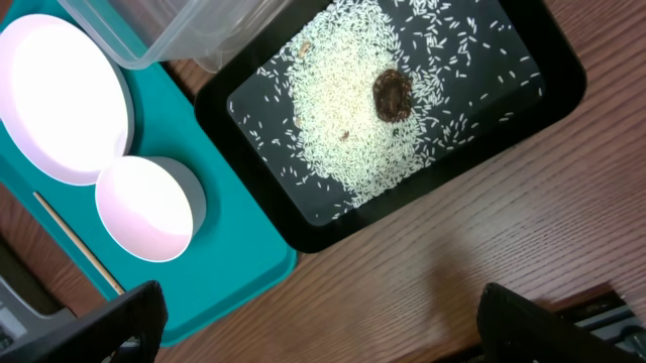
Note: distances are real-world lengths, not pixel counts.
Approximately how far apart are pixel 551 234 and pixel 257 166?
287mm

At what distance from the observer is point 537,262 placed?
30.9cm

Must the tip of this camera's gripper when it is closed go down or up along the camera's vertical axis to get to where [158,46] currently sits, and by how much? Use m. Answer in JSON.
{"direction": "up", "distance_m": 0.127}

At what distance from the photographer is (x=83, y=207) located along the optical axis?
0.430 metres

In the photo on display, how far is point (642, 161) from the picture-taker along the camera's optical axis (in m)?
0.263

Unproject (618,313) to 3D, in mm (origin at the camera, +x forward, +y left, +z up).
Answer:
(293, -269, -120)

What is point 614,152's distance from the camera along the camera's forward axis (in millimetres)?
266

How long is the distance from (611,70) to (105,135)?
489 mm

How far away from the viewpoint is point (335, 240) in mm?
313

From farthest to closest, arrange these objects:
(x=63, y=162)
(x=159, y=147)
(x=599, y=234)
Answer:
(x=63, y=162)
(x=159, y=147)
(x=599, y=234)

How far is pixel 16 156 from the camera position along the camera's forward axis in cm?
43.1

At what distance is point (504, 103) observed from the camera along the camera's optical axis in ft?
0.891

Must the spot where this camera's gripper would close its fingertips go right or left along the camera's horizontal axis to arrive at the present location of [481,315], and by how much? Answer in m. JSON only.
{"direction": "right", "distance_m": 0.047}

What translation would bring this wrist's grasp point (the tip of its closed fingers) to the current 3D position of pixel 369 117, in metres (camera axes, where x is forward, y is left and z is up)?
(0.205, -0.046, 0.092)

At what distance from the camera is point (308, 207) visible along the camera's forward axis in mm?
347

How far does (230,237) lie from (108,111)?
197mm

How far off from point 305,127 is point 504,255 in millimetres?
229

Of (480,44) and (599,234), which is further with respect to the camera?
(599,234)

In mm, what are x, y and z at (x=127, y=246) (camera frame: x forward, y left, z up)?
(365, 216, -75)

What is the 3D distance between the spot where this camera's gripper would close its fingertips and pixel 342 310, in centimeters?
31.0

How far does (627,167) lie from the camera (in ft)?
0.875

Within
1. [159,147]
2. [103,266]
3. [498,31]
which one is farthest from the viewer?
[103,266]

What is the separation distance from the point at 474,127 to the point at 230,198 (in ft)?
0.847

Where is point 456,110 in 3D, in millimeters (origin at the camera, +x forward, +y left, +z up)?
(282, -118, 60)

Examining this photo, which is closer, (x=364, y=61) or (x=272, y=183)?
(x=364, y=61)

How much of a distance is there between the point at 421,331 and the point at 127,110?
40.0 centimetres
